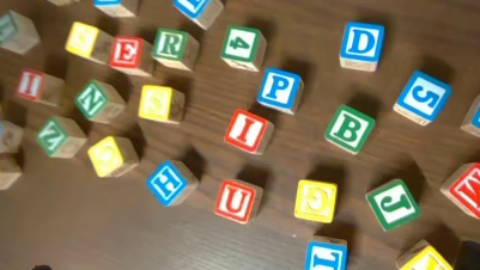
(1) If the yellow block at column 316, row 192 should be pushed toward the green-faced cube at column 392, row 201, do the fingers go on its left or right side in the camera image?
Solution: left
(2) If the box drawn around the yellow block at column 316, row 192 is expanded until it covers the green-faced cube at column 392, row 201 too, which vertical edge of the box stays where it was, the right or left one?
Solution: left
